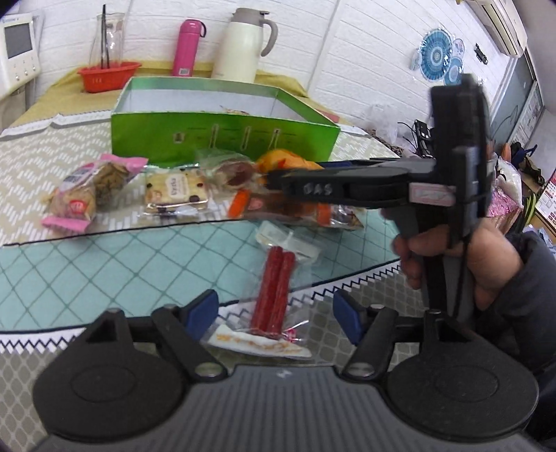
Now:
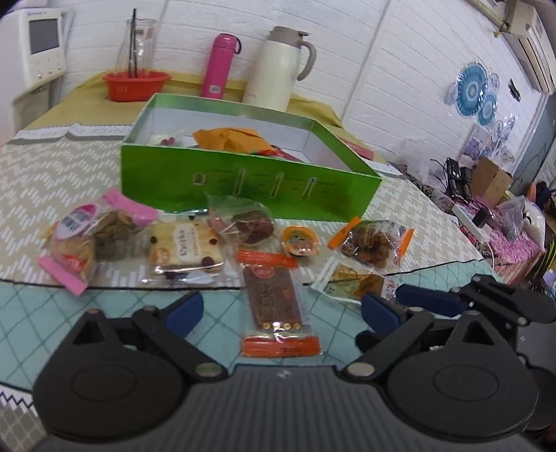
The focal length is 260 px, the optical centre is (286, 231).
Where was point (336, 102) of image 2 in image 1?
[300, 74]
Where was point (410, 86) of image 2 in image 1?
[373, 54]
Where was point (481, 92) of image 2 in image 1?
[446, 57]
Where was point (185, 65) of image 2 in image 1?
[154, 53]
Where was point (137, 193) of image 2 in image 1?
[126, 154]
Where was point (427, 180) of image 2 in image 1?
[396, 141]
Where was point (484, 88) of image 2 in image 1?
[449, 53]
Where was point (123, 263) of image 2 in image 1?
[117, 212]
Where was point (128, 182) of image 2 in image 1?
[117, 148]
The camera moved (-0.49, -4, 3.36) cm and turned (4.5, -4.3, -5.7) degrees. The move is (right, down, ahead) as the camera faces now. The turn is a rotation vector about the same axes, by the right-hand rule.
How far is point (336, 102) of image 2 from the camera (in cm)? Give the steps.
In image 1: (300, 74)
Lens distortion: too large to triangulate
Depth ≈ 82.2 cm
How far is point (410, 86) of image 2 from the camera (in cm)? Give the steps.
In image 1: (373, 54)
Lens distortion: too large to triangulate
Depth ≈ 84.3 cm
